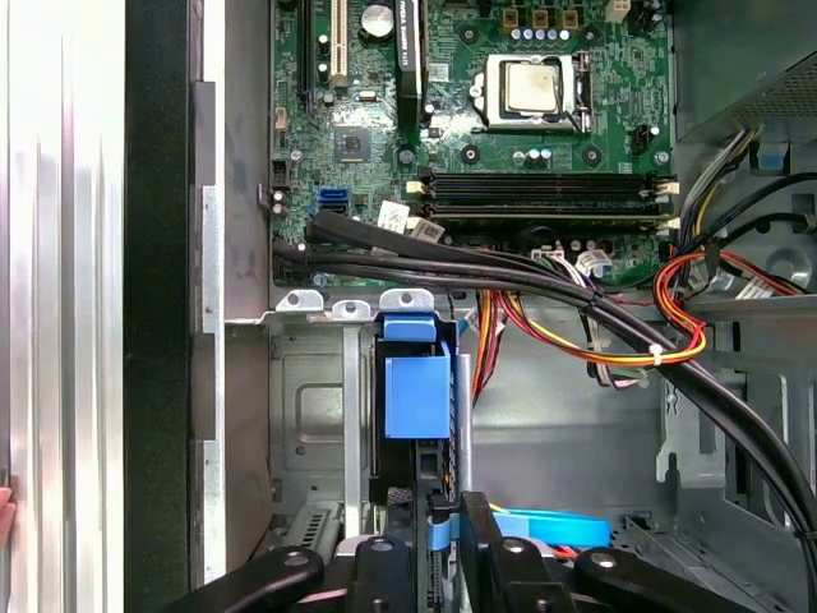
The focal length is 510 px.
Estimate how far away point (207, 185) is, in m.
0.151
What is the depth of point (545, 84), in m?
0.302
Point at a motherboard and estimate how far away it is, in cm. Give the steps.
Location: (480, 115)
Endpoints: (271, 123), (670, 123)
Apparent span = 670 - 271 = 399 px
Real span ≈ 24.6 cm
Distance from the camera = focal length * real span / apparent span = 510 * 24.6 / 399 = 31.4 cm
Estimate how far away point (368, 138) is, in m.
0.305
